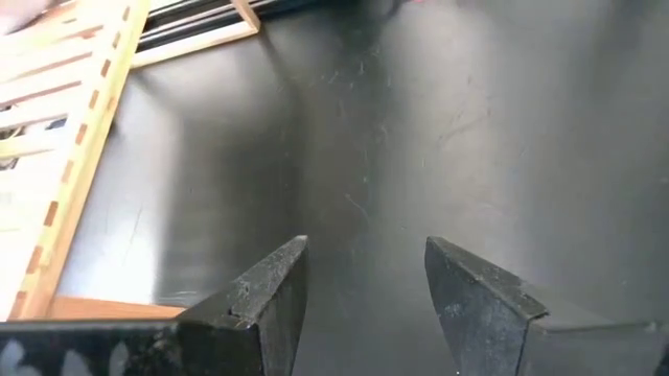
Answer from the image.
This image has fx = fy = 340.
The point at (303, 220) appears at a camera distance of 33.0 centimeters.
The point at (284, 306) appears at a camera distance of 7.6 centimeters.
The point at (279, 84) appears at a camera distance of 41.0 centimeters.
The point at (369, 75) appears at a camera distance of 36.9 centimeters.
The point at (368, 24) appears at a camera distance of 39.9 centimeters.
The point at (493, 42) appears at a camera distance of 33.4 centimeters.
